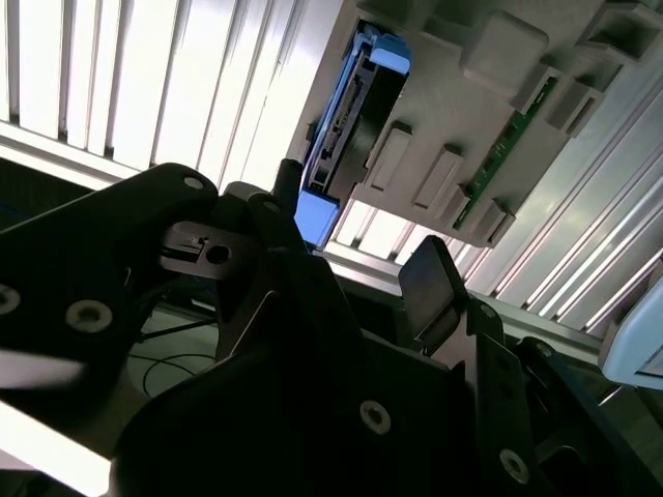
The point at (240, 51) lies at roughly twelve inches from the camera.
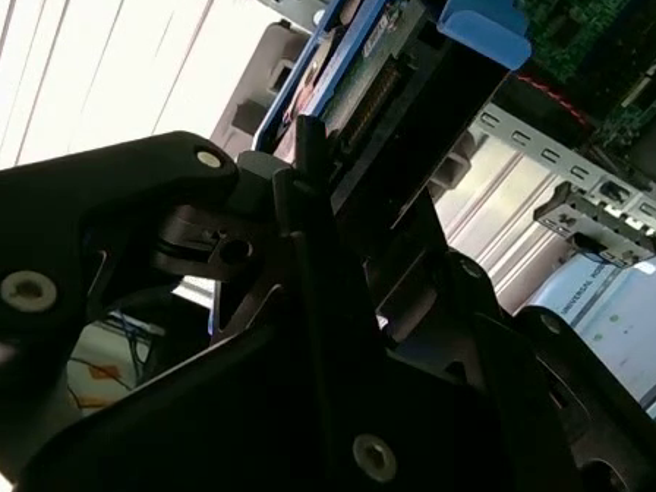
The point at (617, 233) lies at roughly sixteen inches from the camera.
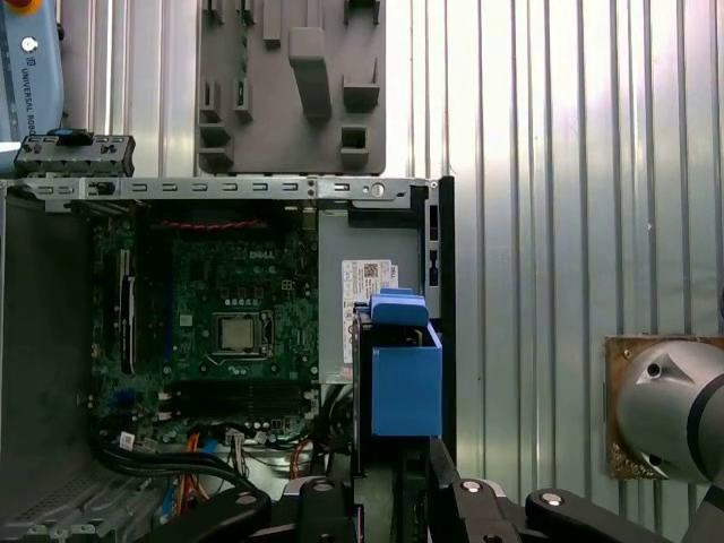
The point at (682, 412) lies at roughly sixteen inches from the camera.
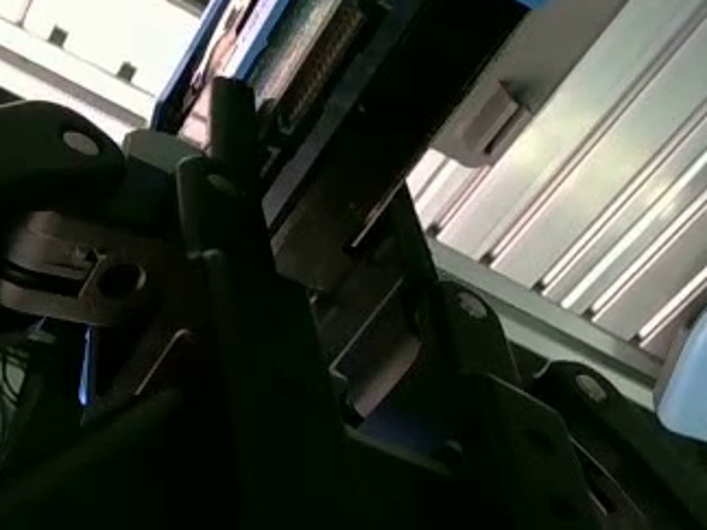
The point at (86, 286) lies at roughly four inches from the camera.
